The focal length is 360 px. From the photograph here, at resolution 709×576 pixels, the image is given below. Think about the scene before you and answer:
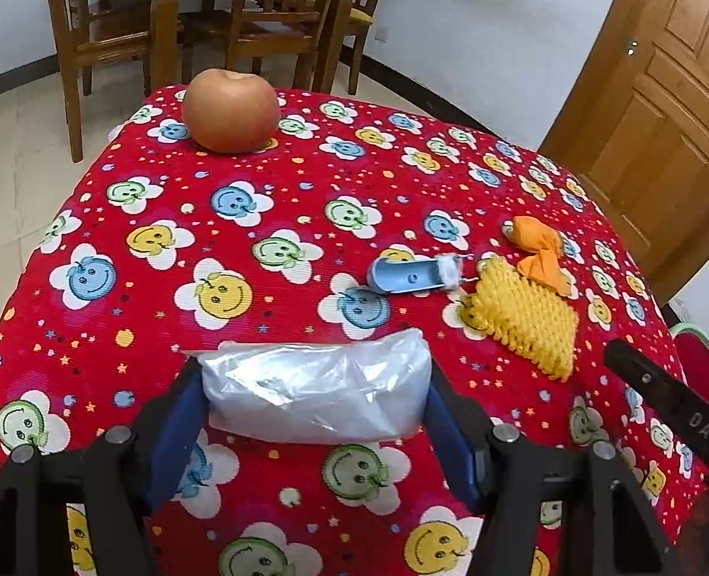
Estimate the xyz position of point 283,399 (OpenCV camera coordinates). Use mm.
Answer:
(-20, 32, 97)

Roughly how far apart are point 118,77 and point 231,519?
208.2 cm

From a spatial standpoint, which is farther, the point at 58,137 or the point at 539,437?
the point at 58,137

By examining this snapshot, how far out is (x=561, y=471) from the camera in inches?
2.65

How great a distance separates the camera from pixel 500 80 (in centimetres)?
145.6

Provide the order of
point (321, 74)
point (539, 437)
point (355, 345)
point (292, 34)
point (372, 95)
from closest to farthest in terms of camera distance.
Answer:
point (355, 345) → point (539, 437) → point (292, 34) → point (321, 74) → point (372, 95)

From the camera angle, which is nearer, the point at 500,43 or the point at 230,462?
the point at 230,462

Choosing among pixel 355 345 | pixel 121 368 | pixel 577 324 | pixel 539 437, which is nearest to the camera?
pixel 355 345

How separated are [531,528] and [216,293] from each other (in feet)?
0.544

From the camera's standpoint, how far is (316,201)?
0.775 ft

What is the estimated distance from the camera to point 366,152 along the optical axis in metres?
0.296

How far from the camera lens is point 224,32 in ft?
2.751

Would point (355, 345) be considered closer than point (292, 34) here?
Yes

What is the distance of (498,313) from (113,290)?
0.211 meters

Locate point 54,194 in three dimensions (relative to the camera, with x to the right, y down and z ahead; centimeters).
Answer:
(-96.4, -29.3, 83.8)

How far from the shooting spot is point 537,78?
131.6 cm

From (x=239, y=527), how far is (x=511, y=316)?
178 millimetres

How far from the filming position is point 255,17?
0.830m

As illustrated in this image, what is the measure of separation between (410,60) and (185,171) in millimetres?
1975

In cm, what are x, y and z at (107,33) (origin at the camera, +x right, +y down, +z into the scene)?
(-114.1, -120.8, 108.4)

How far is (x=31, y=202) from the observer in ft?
2.592

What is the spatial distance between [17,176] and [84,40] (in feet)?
2.252

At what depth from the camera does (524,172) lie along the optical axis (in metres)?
0.376
